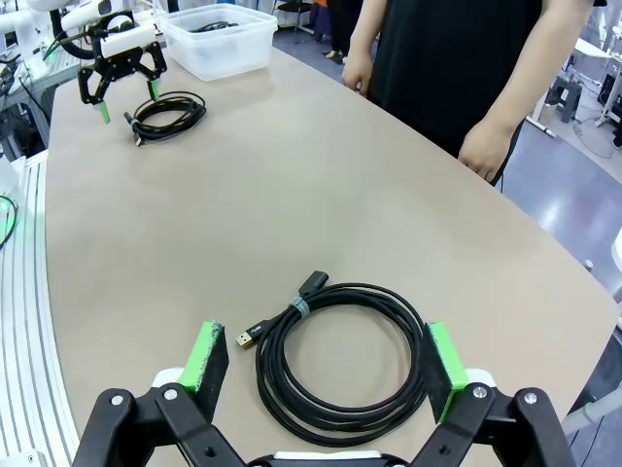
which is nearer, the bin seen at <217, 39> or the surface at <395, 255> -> It's the surface at <395, 255>.
